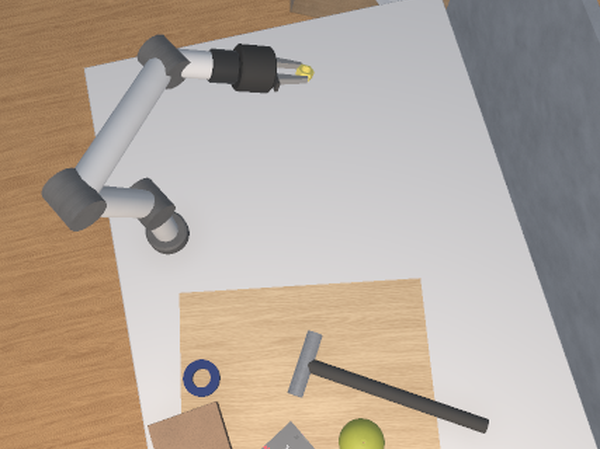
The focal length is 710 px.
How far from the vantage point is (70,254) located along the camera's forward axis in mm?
2107

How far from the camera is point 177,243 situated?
1249 millimetres

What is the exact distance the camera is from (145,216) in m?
1.08

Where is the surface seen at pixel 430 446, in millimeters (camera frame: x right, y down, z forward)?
(217, 370, 1189)

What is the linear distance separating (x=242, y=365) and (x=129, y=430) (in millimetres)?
895

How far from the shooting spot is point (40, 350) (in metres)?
2.03

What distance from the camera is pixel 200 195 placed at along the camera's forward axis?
4.299 feet

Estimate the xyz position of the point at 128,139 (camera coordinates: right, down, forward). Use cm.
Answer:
(-23.8, -11.8, 97.8)

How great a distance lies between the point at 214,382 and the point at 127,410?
35.16 inches

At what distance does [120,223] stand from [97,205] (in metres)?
0.40

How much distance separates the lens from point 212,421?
3.818 feet

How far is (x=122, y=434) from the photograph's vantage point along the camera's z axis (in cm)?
196.7

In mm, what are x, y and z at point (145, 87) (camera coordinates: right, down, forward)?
(-223, -198, 1015)

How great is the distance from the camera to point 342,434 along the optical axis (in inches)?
45.19

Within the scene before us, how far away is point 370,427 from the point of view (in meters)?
1.14
